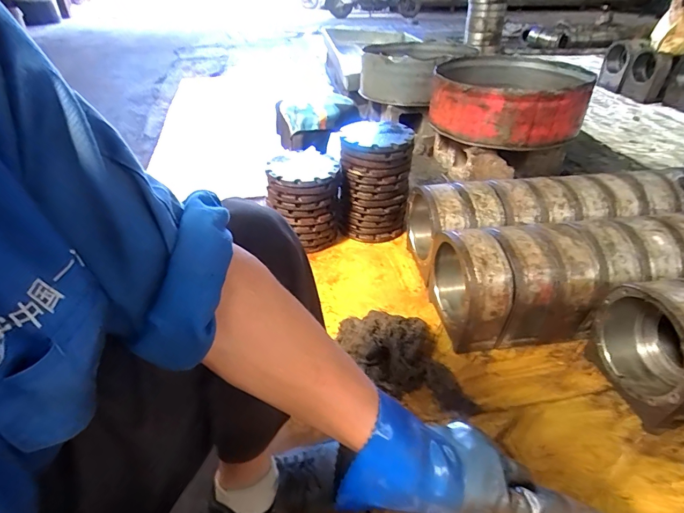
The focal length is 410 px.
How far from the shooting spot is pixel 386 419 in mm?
377

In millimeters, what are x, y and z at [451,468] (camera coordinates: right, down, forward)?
(106, 204, 392)

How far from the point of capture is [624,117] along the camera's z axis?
2106 millimetres

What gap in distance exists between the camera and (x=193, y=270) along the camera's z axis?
0.936 ft

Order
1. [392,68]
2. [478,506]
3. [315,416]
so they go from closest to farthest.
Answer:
[315,416]
[478,506]
[392,68]

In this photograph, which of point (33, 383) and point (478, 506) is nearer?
point (33, 383)

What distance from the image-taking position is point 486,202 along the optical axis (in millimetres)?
1021

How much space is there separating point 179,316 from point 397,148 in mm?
940

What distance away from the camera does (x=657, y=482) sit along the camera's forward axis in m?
0.681

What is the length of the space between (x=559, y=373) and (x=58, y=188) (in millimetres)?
947

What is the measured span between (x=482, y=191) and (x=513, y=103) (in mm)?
423

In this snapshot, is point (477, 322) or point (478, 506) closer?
point (478, 506)

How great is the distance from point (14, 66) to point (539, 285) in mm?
856

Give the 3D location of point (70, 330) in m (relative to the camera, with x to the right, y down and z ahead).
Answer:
(-0.155, 0.042, 0.233)

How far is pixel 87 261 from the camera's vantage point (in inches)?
9.82

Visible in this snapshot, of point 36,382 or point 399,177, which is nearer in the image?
point 36,382

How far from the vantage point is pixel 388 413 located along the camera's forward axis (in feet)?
1.252

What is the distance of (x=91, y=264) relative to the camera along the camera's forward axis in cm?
25.1

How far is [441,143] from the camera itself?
172.3 centimetres

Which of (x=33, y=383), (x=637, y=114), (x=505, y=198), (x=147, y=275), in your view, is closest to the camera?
(x=33, y=383)

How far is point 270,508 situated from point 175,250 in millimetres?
465

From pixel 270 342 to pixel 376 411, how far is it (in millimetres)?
122

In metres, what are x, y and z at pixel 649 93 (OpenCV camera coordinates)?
(1.672, -0.887, 2.213)
